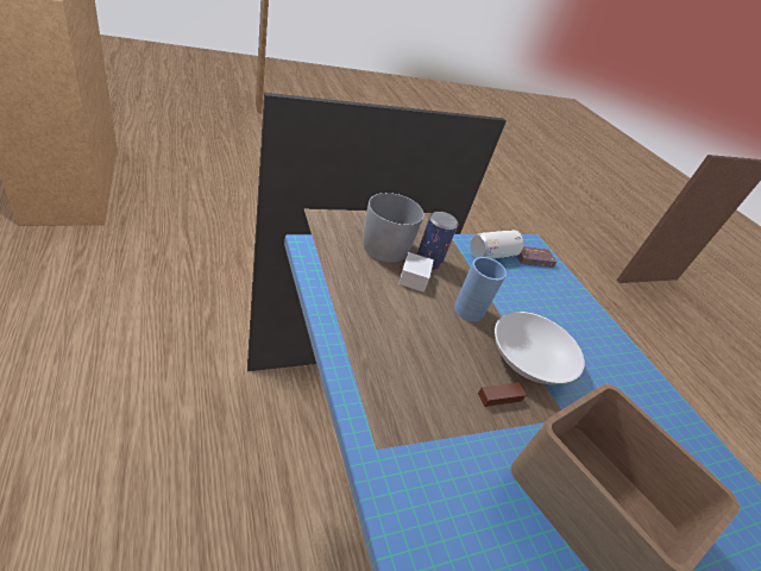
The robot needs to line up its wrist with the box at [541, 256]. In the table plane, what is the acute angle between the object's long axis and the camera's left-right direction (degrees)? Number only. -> 7
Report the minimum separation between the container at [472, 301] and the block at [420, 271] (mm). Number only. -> 70
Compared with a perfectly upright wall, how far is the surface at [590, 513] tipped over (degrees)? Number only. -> 0
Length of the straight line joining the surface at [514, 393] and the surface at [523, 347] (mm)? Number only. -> 145
